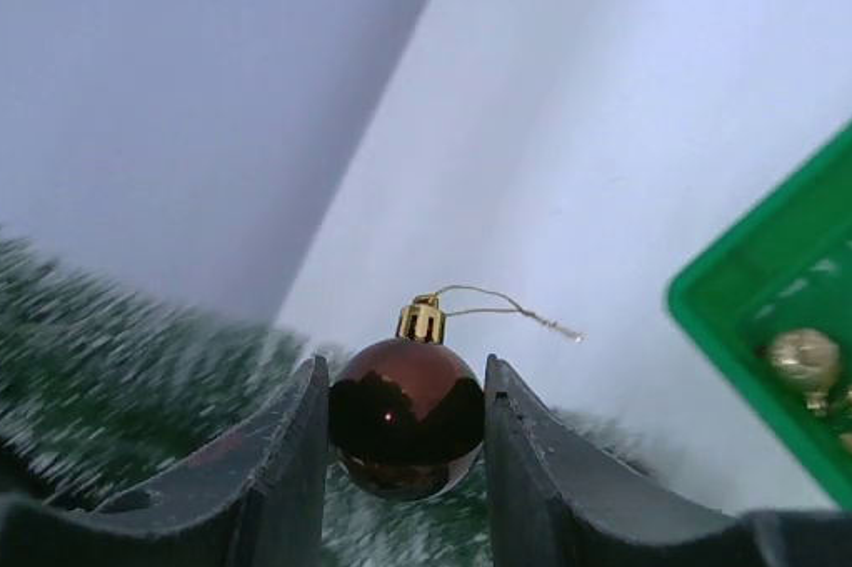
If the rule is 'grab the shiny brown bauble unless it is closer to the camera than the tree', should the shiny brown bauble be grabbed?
no
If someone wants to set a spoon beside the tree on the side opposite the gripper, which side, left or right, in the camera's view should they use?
left
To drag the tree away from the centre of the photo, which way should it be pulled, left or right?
left
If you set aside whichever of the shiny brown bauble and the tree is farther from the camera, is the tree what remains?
no
